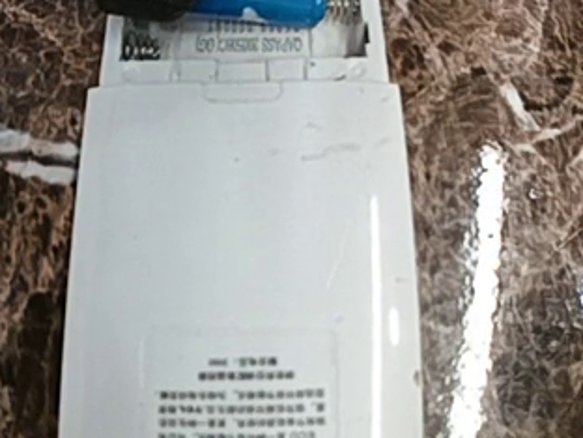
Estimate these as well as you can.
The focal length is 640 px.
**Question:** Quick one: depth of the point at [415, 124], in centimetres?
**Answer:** 12.3 centimetres

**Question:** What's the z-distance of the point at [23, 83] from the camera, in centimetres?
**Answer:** 12.5 centimetres

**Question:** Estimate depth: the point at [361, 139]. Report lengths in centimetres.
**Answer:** 10.3 centimetres

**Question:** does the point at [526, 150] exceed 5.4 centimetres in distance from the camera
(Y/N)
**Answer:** Y

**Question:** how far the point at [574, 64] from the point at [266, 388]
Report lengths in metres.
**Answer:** 0.095 metres

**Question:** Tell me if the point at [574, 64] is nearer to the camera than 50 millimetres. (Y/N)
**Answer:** N

